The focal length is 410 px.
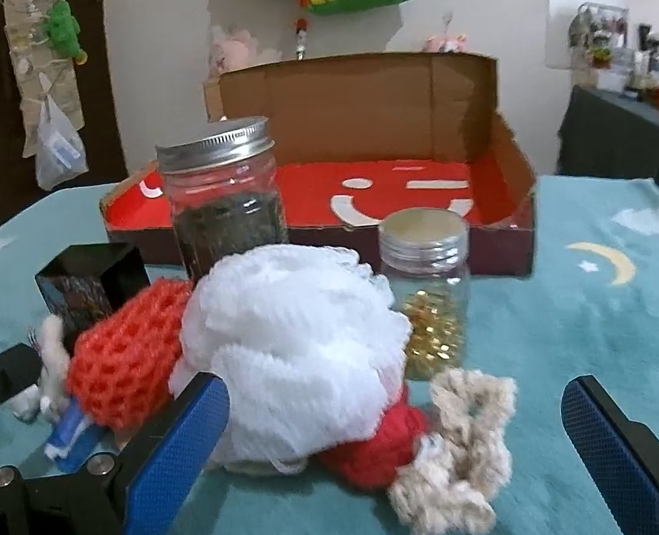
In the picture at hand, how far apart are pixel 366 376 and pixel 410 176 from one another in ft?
1.194

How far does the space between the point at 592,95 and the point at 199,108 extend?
1.404 meters

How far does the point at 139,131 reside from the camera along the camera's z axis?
1.612m

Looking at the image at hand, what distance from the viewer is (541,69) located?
1.080 m

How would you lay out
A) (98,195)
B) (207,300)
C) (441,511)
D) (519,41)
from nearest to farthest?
(441,511) → (207,300) → (98,195) → (519,41)

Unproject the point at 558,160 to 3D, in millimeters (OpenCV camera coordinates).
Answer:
(786, -379, 1216)

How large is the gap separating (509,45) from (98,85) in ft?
5.357

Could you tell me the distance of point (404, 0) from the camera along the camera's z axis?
991 mm

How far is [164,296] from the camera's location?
17.1cm

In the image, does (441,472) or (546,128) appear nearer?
(441,472)

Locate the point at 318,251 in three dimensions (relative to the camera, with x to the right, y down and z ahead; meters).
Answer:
(-0.004, -0.006, 0.147)

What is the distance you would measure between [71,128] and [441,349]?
1505 mm

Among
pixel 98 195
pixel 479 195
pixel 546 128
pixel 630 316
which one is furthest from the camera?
pixel 546 128

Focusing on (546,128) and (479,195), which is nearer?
(479,195)

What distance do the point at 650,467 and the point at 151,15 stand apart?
184.1 centimetres

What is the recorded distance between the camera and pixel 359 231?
262 mm

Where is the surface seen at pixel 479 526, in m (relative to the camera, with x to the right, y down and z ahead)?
(0.046, 0.087, 0.107)

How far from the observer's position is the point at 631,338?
19.0 cm

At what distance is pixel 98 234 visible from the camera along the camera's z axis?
0.431 meters

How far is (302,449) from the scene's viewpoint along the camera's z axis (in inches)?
4.80

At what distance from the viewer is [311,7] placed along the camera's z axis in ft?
3.426

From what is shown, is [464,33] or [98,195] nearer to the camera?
[98,195]

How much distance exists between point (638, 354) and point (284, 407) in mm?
197
